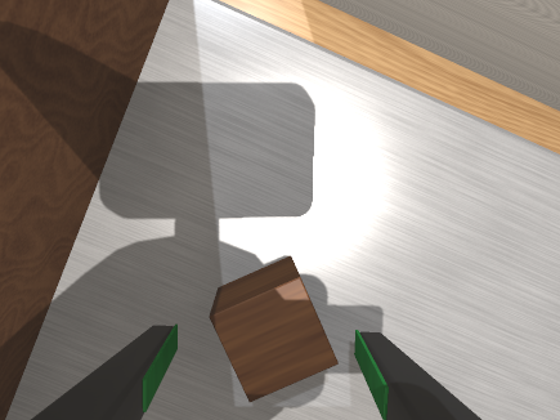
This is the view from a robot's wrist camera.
Input: From the camera's point of view, which is nearer: the spot at pixel (559, 349) or the spot at pixel (187, 62)?
Output: The spot at pixel (187, 62).
Input: Estimate the true distance between the spot at pixel (187, 62) and the cube near (270, 329). Measure in inches.
Output: 3.7in.
Input: Estimate the distance between the camera and the cube near (270, 329). Measure in inches.
Output: 4.6in.
Input: Between the spot at pixel (470, 116) and the spot at pixel (157, 175), how far is it? Measure in inches.
Output: 4.6in.
Input: Of the spot at pixel (312, 169) and the spot at pixel (363, 5), which is a longer way from the camera?
Output: The spot at pixel (363, 5).
